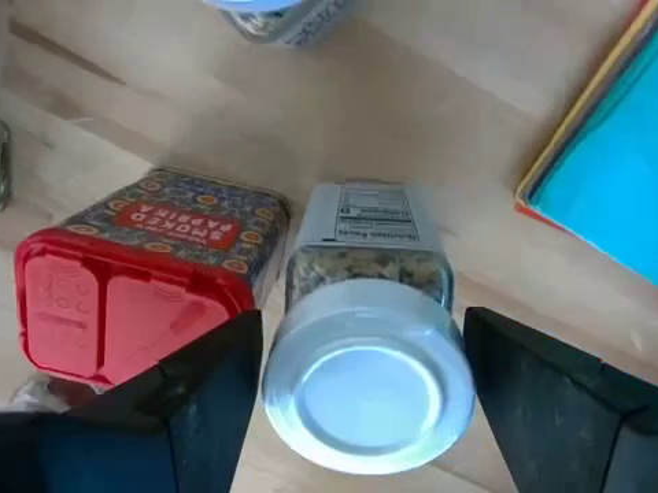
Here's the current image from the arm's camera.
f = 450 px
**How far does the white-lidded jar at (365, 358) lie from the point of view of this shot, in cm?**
8.6 centimetres

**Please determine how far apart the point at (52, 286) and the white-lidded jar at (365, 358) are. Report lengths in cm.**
8.9 centimetres

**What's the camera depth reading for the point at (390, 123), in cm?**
17.4 centimetres

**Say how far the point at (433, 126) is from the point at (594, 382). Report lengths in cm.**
12.6 centimetres

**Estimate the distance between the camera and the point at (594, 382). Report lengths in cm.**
6.6 centimetres

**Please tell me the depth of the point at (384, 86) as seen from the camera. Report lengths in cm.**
16.9 centimetres

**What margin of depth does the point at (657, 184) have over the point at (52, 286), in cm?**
4.0 centimetres

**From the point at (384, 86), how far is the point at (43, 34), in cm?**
13.4 centimetres

